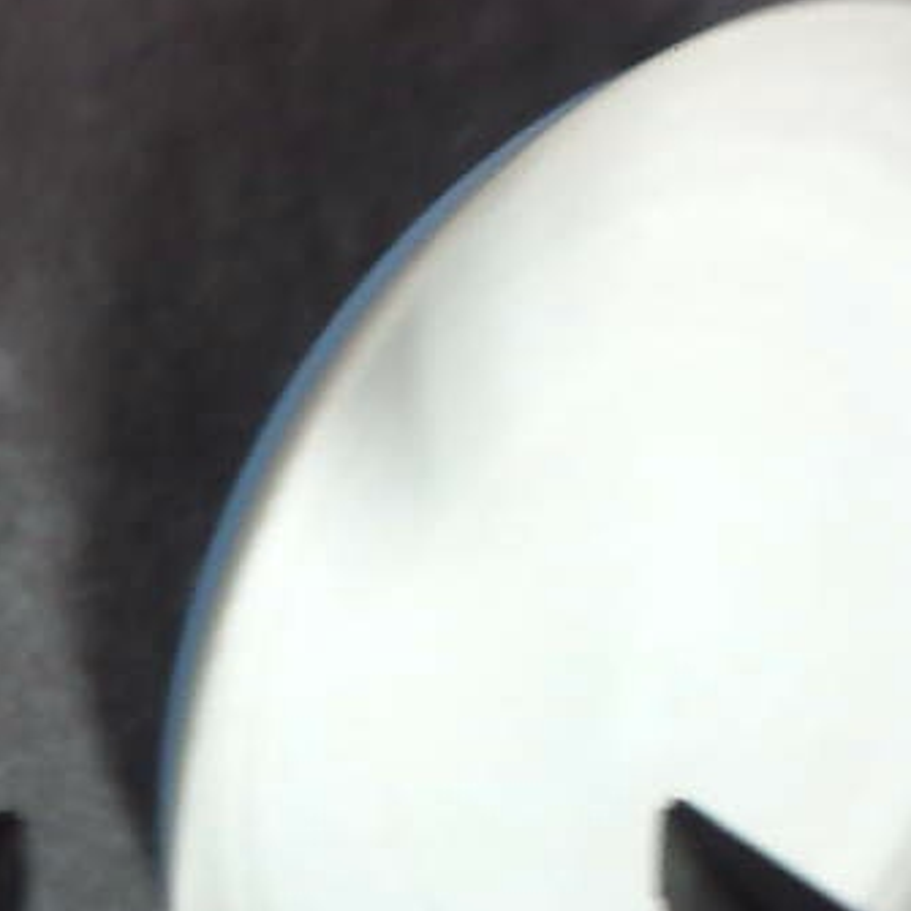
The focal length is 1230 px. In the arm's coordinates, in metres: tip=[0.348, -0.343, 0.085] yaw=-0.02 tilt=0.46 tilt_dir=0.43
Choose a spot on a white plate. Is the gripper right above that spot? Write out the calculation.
White plate: at (735, 474)
Where the gripper would land: (222, 725)
Gap right in the picture ≈ 0.086 m
Gap up in the picture ≈ 0.029 m
Picture right, in the arm's axes = (cos(yaw), sin(yaw)) = (cos(-0.02), sin(-0.02)) = (1.000, -0.020)
Picture up, in the arm's axes = (-sin(yaw), cos(yaw)) = (0.020, 1.000)
Move = gap right · picture right + gap up · picture up = 0.086 · (1.000, -0.020) + 0.029 · (0.020, 1.000) = (0.087, 0.027) m
New position = tip + move = (0.348, -0.343) + (0.087, 0.027) = (0.435, -0.316) m
Distance to move = √(0.087² + 0.027²) = 0.091 m
Lined up (within 0.02 m)? 0.091 ≥ 0.02, so no
